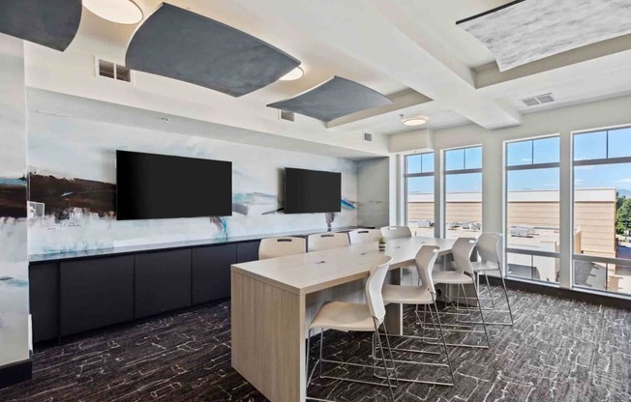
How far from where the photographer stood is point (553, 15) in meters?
2.16

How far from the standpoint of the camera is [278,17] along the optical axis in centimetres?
214

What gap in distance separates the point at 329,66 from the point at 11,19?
2.56m

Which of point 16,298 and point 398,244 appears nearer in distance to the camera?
point 16,298

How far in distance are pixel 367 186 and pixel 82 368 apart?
5899 millimetres

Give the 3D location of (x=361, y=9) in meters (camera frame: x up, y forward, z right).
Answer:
(1.34, 2.09, 0.32)

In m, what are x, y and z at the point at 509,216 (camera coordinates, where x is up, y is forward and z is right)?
(-0.29, 5.46, 3.54)

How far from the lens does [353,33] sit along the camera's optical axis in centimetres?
234

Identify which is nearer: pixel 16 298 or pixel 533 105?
pixel 16 298

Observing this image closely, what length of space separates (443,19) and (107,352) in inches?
174

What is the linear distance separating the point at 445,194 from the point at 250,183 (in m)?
4.03

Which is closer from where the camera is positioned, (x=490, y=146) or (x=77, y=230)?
(x=77, y=230)

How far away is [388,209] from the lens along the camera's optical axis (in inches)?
263

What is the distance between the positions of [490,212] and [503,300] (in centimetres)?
171

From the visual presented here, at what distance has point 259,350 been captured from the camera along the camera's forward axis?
7.45ft

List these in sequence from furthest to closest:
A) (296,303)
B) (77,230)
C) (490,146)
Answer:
(490,146), (77,230), (296,303)

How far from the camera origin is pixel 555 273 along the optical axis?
4934 mm

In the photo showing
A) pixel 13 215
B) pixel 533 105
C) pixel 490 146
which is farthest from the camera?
pixel 490 146

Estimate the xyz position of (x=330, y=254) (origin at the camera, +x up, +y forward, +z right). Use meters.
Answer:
(-0.57, 3.20, 0.16)

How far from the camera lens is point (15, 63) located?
8.06 ft

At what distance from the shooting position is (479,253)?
13.3ft

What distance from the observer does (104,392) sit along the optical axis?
2.32 metres

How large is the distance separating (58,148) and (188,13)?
2708mm
